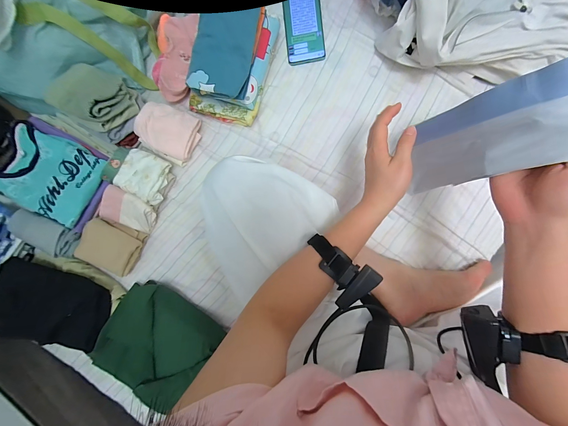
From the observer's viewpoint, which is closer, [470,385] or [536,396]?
[470,385]

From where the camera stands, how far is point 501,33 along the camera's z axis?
39.7 cm

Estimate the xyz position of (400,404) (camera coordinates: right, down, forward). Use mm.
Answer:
(104, 171, 219)

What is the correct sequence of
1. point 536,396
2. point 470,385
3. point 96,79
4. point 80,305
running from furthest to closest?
point 80,305
point 96,79
point 536,396
point 470,385

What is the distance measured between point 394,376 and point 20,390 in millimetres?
656

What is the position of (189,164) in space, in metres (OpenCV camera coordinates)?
(-0.196, -0.100, 0.509)

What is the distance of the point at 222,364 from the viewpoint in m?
0.243

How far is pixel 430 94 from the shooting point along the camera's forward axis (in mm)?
464

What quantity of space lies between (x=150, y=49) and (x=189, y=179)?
283 mm

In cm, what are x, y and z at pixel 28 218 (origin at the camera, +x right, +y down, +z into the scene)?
(-50.0, 1.1, 48.1)

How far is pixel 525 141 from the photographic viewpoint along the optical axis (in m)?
0.249

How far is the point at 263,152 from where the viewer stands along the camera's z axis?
0.497 metres

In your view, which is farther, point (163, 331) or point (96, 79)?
point (163, 331)

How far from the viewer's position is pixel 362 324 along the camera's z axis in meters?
0.387

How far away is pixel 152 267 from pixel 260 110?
0.400 metres

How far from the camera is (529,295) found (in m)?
0.258

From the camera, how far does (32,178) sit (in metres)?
0.499

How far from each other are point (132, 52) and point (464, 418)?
28.31 inches

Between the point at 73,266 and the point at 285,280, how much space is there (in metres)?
0.468

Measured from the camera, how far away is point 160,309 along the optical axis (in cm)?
50.5

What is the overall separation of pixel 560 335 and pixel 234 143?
20.74 inches

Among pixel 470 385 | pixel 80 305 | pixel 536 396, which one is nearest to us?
pixel 470 385

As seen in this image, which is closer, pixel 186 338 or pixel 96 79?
pixel 96 79
